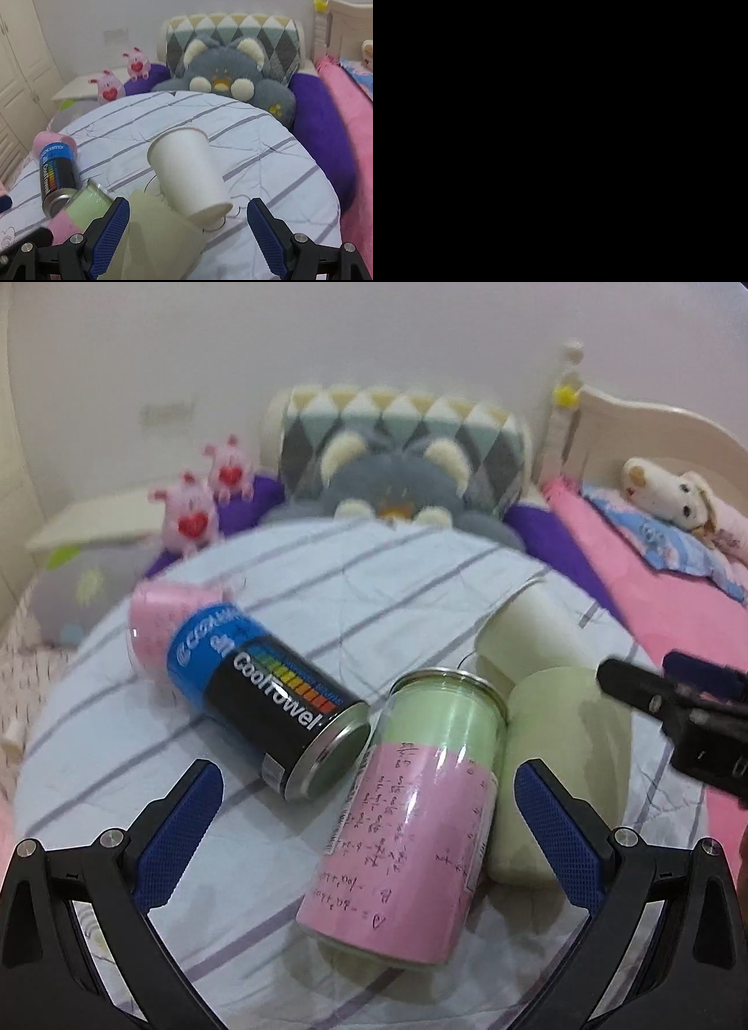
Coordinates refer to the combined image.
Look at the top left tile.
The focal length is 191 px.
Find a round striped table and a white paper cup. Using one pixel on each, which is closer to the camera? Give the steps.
Round striped table: pixel (268, 156), depth ~ 23.4 cm
White paper cup: pixel (189, 173), depth ~ 16.9 cm
Depths: 16.9 < 23.4
Closer: white paper cup
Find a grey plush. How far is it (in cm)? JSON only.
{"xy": [231, 78], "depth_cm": 71.1}
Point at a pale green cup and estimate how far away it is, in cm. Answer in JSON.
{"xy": [90, 208], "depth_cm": 15.6}
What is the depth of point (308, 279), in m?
0.046
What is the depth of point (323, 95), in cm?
54.1
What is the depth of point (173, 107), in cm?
34.8
